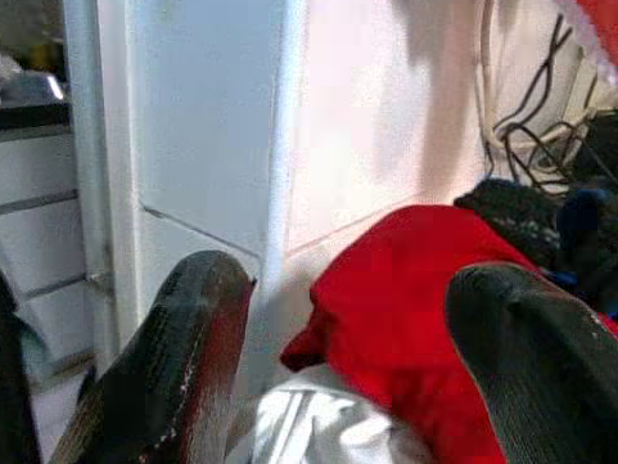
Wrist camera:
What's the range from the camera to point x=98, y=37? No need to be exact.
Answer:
About 35 centimeters.
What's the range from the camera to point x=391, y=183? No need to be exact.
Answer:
About 44 centimeters.
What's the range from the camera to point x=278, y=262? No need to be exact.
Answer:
About 34 centimeters.
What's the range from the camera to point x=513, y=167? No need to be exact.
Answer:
About 66 centimeters.
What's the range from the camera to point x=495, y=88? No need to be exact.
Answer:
About 56 centimeters.
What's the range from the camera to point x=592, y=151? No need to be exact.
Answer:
About 76 centimeters.
